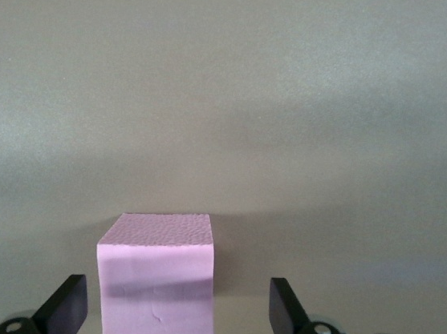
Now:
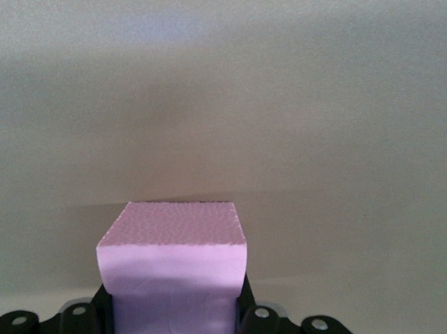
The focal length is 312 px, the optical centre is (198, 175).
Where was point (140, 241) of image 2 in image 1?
moved
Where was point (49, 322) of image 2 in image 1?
on the gripper
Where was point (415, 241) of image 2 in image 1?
out of view
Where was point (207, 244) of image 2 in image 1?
moved
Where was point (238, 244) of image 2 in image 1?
moved
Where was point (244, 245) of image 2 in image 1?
moved
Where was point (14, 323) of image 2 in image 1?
on the gripper
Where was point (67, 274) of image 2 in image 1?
out of view
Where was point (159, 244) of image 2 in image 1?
moved
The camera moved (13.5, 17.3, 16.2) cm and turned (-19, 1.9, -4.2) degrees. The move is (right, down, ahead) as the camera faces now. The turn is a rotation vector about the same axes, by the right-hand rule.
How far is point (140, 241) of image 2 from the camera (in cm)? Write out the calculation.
Same point in image 1: it moved, so can't triangulate
Depth by eye ≈ 12.2 cm
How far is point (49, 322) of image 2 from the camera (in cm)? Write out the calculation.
Same point in image 1: it moves with the camera, so can't triangulate
Depth by eye ≈ 11.4 cm
